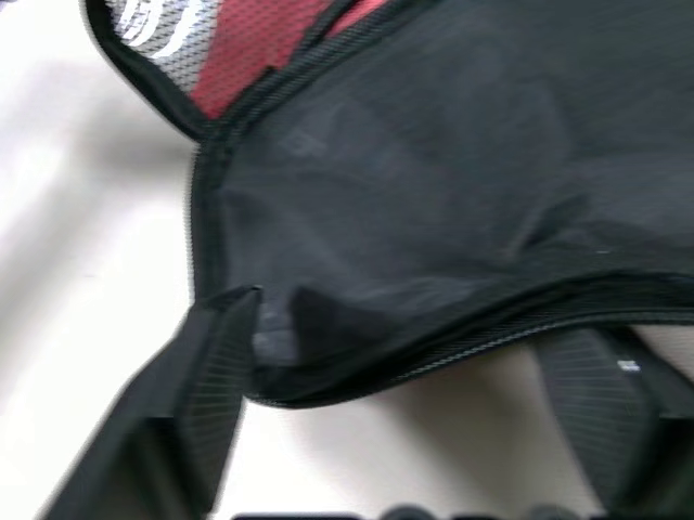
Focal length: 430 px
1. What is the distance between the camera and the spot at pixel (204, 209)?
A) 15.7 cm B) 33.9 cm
A) 15.7 cm
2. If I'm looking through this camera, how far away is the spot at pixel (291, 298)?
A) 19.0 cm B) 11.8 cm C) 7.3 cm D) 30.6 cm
B) 11.8 cm
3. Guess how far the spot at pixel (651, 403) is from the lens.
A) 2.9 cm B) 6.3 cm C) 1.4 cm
B) 6.3 cm
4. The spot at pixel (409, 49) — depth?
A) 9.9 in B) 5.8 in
B) 5.8 in
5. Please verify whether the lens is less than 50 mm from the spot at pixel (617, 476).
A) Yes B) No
B) No
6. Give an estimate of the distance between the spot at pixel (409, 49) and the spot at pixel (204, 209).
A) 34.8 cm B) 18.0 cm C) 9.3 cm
C) 9.3 cm
